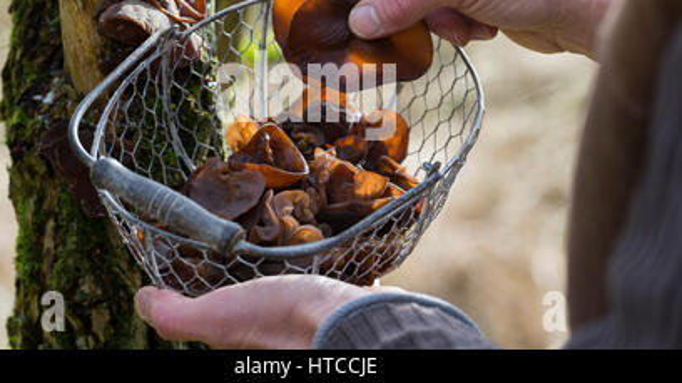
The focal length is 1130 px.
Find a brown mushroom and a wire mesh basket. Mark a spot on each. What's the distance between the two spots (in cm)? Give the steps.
Brown mushroom: pixel (340, 42), depth ≈ 69.0 cm
Wire mesh basket: pixel (194, 126), depth ≈ 73.7 cm
Difference in the image plane ≈ 10.7 cm
Depth difference = 73.7 - 69.0 = 4.7 cm
Straight-line distance = √(difference in the image plane² + depth difference²) = √(10.7² + 4.7²) = 11.7 cm
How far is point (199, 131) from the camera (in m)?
0.741
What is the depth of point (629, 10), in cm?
42.4
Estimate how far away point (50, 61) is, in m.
0.718
